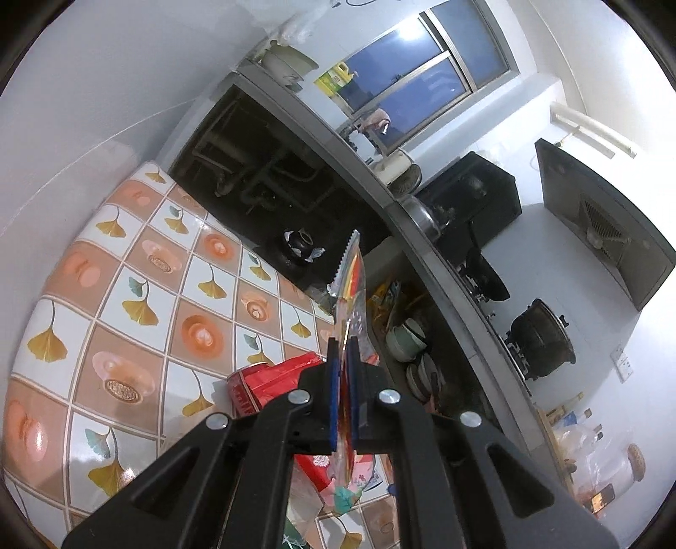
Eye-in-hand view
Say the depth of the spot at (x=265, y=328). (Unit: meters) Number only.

0.429

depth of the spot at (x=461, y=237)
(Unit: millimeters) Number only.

1195

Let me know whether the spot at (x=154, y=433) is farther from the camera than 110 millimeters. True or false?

true

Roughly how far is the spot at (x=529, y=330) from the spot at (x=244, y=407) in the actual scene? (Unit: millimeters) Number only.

939

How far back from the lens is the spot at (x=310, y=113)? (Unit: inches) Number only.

32.1

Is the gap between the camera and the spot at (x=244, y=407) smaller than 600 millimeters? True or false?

true

